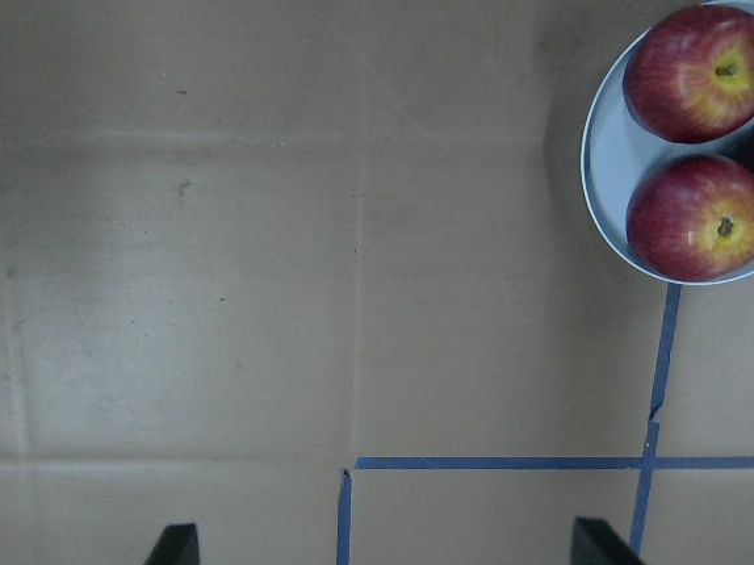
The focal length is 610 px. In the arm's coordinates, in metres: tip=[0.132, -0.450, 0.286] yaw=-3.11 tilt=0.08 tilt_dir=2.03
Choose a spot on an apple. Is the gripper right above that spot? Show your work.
Apple: pixel (691, 206)
Where the gripper would land: (343, 328)
Error right in the image ~ 0.209 m
Error up in the image ~ 0.083 m
Image right, in the arm's axes = (cos(yaw), sin(yaw)) = (cos(-3.11), sin(-3.11)) = (-1.000, -0.032)
Image up, in the arm's axes = (-sin(yaw), cos(yaw)) = (0.032, -1.000)
Move = error right * image right + error up * image up = 0.209 * (-1.000, -0.032) + 0.083 * (0.032, -1.000) = (-0.206, -0.090) m
New position = tip + move = (0.132, -0.450) + (-0.206, -0.090) = (-0.074, -0.540) m
Distance to move = sqrt((-0.206)**2 + (-0.090)**2) = 0.225 m
Lined up (within 0.02 m)? 0.225 >= 0.02, so no
